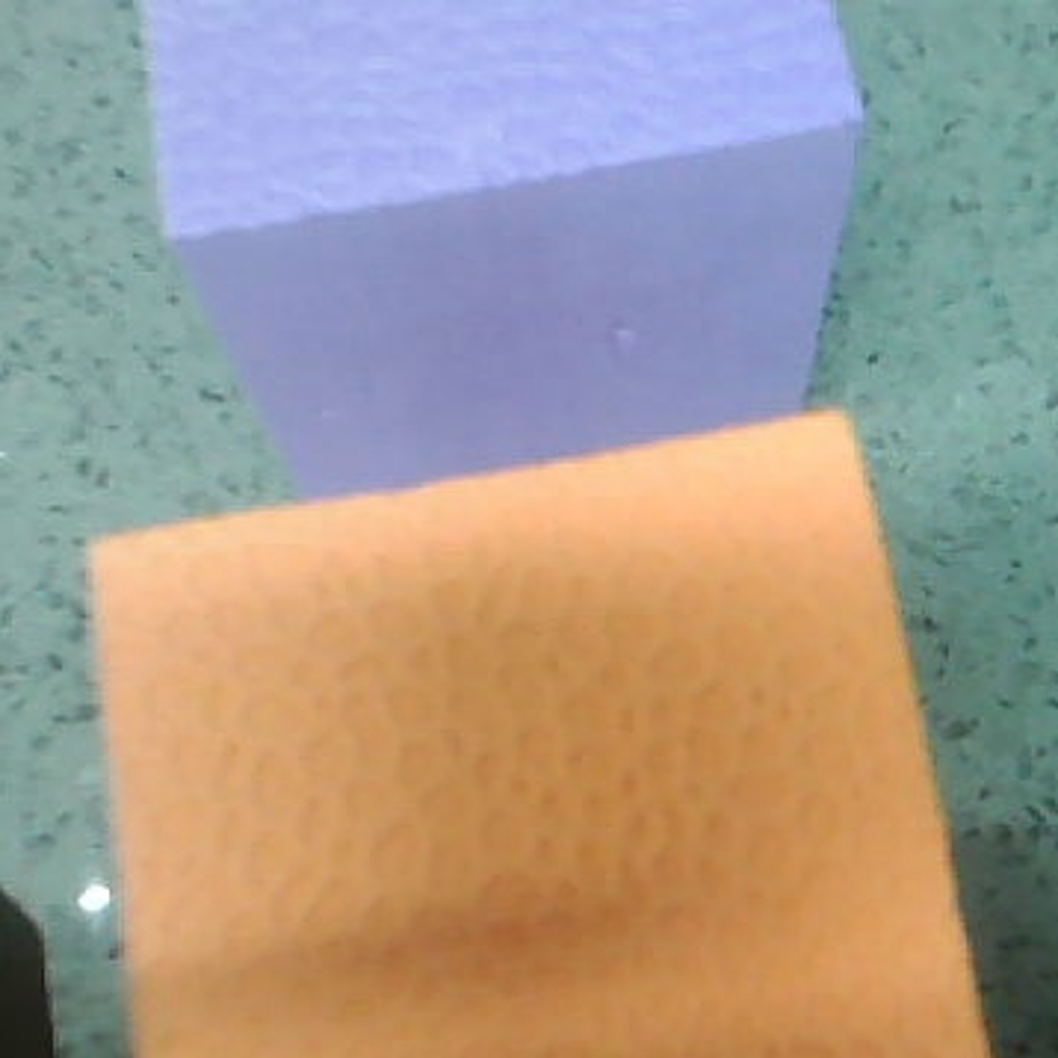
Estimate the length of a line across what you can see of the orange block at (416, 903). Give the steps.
Physical size: about 5.8 cm
Edge pixels: (127, 954), (939, 813)
Size in the image = sqrt((939 - 127)^2 + (954 - 813)^2) = 824 px
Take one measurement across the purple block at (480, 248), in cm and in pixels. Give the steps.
Physical size: about 6.1 cm
Edge pixels: (178, 248), (834, 248)
Size in the image = 834 - 178 = 656 px
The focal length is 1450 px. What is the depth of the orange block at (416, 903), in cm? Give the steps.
Distance from the camera = focal length * physical size / size in the image = 1450 * 5.8 / 824 = 10.2 cm
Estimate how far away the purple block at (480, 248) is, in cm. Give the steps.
Distance from the camera = focal length * physical size / size in the image = 1450 * 6.1 / 656 = 13.5 cm
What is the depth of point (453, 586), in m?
0.11
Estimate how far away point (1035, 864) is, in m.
0.16
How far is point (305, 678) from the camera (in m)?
0.11
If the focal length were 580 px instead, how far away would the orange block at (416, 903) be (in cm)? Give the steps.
Distance from the camera = focal length * physical size / size in the image = 580 * 5.8 / 824 = 4.1 cm
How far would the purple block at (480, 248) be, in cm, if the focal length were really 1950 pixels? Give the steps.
Distance from the camera = focal length * physical size / size in the image = 1950 * 6.1 / 656 = 18.1 cm
